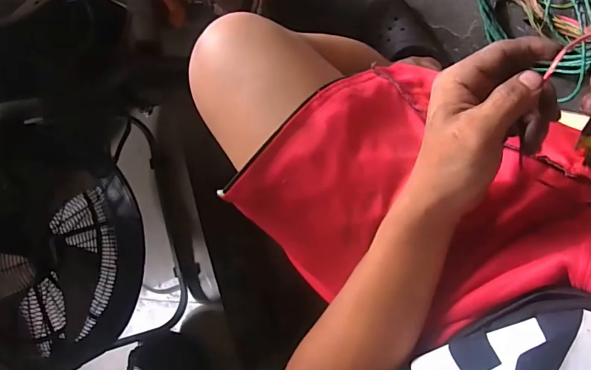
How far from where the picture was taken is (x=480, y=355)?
0.274 metres

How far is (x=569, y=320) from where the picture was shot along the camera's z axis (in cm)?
24.3

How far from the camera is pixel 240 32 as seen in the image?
14.30 inches

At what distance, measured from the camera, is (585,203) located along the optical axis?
30.4 cm

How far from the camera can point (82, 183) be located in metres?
1.118

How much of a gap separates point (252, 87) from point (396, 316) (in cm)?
20.2

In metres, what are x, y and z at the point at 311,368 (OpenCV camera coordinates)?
(0.011, 0.139, 0.331)

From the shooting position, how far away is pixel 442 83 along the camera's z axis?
0.869 feet

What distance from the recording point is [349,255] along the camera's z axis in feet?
1.116

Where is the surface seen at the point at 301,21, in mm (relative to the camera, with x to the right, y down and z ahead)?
(9, -356, 967)

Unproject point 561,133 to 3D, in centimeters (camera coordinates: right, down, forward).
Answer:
(22.6, -4.6, 34.6)

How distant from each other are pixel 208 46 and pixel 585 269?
34.0 cm

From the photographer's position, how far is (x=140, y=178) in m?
1.166

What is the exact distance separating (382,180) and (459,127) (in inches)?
3.87

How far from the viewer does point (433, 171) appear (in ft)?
0.881
